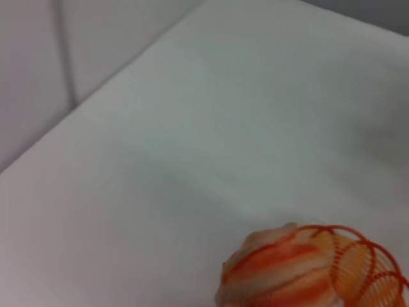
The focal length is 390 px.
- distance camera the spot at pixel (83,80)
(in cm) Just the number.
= 40.5
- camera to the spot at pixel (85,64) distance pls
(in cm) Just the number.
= 39.4
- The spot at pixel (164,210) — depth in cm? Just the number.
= 35.7
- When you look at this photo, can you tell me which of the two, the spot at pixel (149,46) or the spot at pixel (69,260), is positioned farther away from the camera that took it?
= spot at pixel (149,46)
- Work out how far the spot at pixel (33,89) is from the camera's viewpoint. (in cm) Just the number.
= 34.9
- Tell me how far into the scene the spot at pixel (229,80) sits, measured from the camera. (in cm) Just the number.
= 48.8
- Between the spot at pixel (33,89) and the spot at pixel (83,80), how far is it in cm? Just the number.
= 6.5
